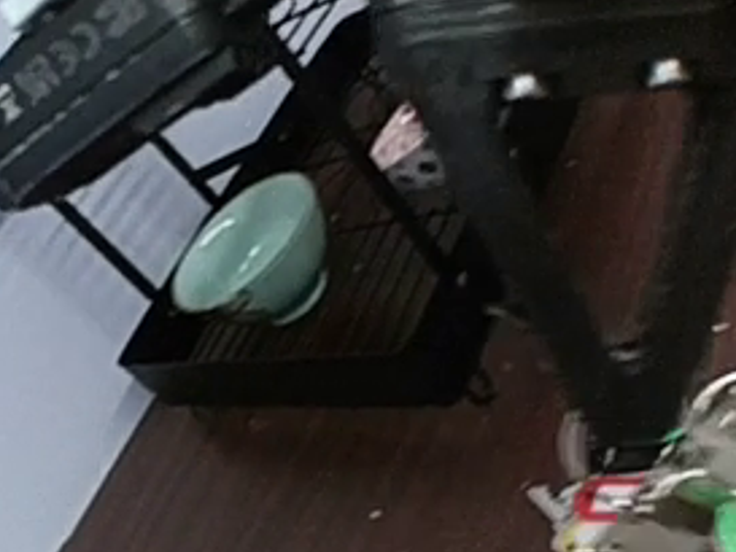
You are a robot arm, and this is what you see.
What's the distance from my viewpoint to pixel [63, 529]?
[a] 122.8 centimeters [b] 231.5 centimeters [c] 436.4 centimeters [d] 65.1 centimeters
d
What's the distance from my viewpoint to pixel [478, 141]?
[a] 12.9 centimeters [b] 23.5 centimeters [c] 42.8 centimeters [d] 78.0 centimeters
a
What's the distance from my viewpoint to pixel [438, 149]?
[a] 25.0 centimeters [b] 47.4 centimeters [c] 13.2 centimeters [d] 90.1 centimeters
c
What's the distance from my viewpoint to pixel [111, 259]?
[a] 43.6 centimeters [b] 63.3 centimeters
b
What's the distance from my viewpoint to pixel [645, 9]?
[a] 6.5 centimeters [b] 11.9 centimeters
b
